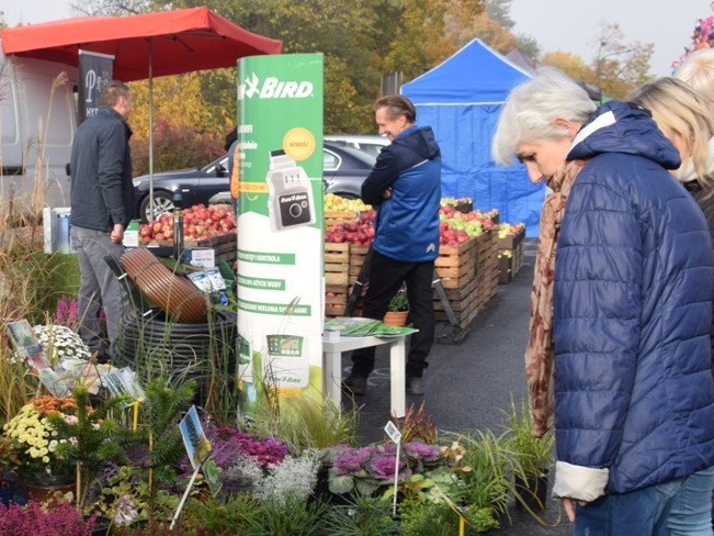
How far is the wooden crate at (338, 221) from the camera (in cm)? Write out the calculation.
Opposite edges: (324, 219), (356, 218)
Real span ≈ 34.9 cm
Span in the image = √((356 − 324)² + (219 − 218)²) = 32 px
Focal length ≈ 870 px
Distance from the camera = focal length × real span ÷ span in the image = 870 × 34.9 ÷ 32 = 948.8 cm
